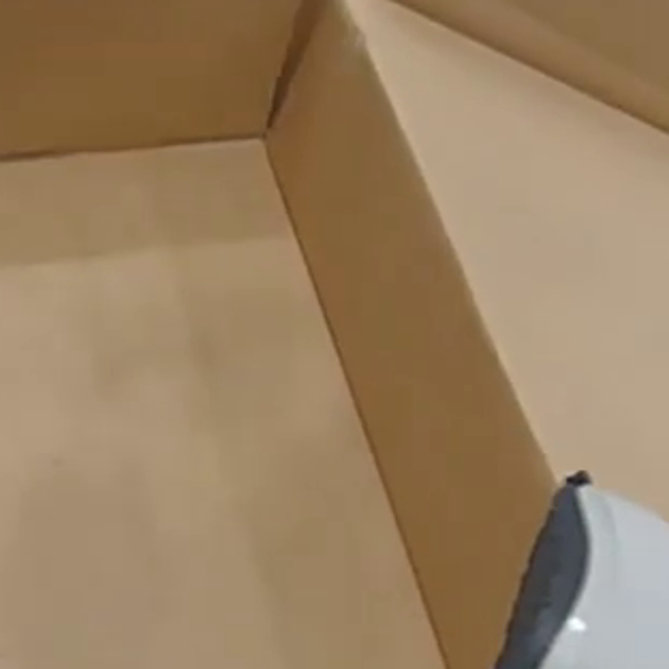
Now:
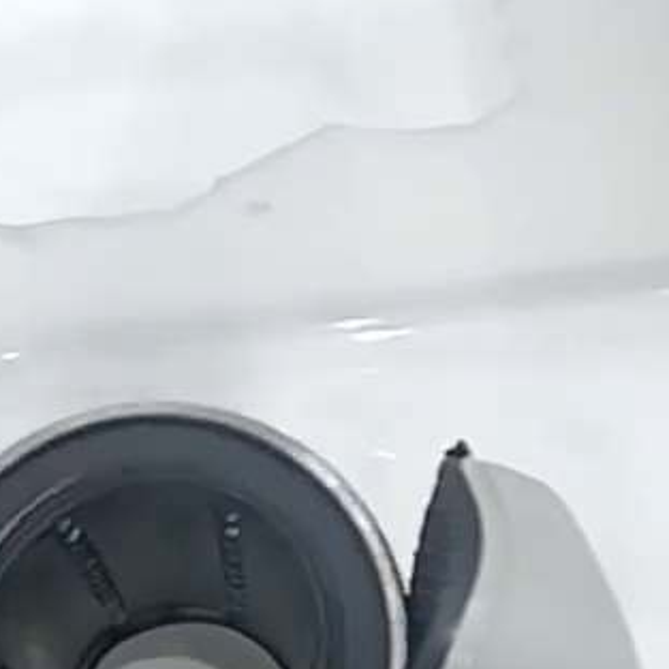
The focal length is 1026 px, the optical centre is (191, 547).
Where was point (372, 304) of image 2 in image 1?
out of view
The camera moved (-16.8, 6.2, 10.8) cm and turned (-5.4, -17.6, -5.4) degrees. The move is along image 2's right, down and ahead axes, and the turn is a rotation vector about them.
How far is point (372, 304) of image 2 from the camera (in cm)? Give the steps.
Same point in image 1: out of view, so can't triangulate
Depth by eye ≈ 17.9 cm
